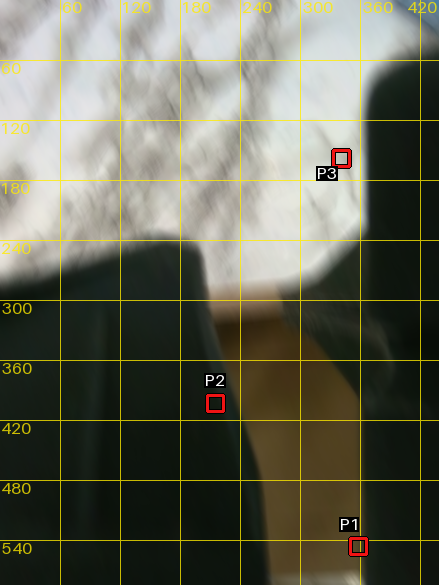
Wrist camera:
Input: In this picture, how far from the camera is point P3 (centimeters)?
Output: Its depth is about 26.6 cm.
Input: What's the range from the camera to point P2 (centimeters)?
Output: Maybe 7.6 cm.
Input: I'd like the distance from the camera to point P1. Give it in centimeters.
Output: That's 19.7 cm.
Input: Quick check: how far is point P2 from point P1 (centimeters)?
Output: Somewhere around 17.0 cm.
